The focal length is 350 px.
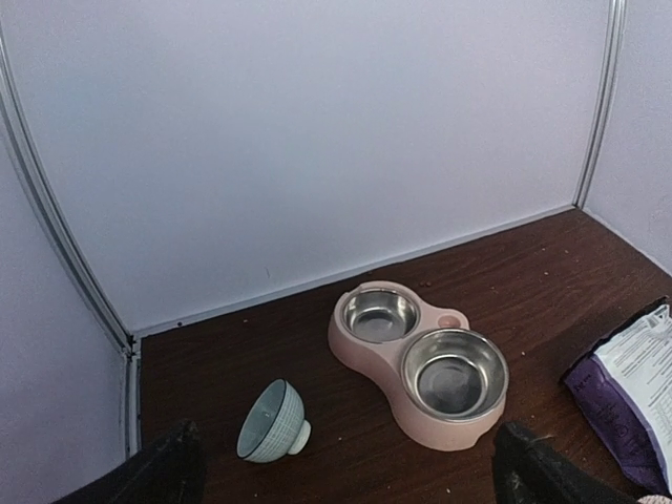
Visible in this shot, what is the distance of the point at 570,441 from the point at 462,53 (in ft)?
2.082

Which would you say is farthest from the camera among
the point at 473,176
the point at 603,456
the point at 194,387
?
the point at 473,176

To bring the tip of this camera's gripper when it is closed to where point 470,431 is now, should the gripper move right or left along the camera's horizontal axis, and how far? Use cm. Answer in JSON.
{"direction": "right", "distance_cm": 15.0}

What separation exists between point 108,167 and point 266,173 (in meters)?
0.245

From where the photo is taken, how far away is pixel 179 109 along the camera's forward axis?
424 mm

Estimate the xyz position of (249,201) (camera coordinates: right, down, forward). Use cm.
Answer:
(-15.2, -9.8, 54.2)

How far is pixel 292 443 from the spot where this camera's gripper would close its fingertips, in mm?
319

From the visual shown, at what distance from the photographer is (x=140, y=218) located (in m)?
0.484

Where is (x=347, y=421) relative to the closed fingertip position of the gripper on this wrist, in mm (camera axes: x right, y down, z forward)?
(1, 157, 343)

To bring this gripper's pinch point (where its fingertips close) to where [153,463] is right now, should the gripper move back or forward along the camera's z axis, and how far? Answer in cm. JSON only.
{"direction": "back", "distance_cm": 2.8}

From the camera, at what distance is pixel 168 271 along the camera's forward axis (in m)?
0.552

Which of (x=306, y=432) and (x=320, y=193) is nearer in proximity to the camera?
(x=306, y=432)

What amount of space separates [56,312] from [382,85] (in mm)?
602

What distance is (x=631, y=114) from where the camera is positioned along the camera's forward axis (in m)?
0.635

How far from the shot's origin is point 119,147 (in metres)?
0.415

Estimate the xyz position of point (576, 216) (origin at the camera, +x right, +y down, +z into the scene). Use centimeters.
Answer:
(62.1, -12.3, 80.5)

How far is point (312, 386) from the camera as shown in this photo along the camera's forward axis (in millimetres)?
483

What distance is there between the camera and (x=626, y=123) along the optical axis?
0.658 m

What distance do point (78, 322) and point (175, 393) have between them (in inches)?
7.67

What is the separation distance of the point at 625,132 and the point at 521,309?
59.0 cm

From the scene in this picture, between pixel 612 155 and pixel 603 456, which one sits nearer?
pixel 603 456

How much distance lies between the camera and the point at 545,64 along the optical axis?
0.587 metres

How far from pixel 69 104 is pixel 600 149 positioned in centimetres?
115.7

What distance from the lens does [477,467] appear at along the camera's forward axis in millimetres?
367

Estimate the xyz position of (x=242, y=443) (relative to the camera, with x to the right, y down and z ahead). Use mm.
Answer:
(-126, 220, 380)

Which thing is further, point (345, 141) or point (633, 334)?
point (345, 141)

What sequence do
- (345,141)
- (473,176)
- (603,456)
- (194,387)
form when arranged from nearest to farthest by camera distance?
(603,456), (194,387), (345,141), (473,176)
